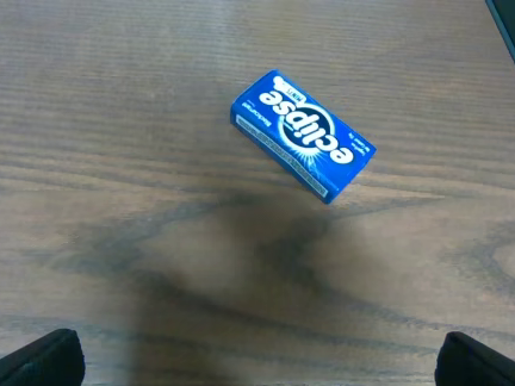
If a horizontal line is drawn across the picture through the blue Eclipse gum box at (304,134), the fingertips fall below it.
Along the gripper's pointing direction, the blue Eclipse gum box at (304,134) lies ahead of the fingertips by 5 in.
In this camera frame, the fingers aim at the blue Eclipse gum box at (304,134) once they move up.
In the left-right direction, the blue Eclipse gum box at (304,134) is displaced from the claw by 1 in to the right.
